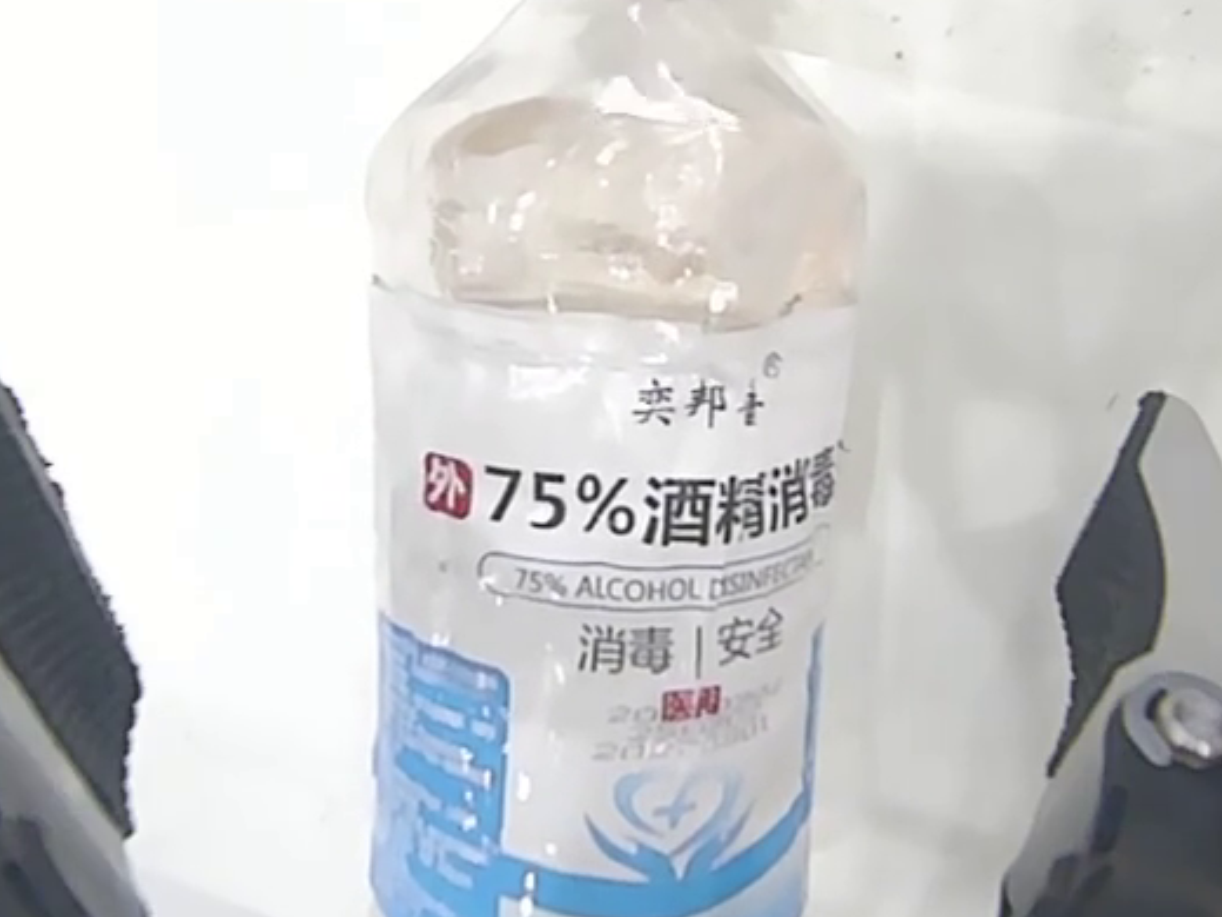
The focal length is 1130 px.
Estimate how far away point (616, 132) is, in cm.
13.1
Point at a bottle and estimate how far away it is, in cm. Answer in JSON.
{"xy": [614, 224], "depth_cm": 12.9}
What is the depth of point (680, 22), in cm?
14.0
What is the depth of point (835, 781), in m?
0.197
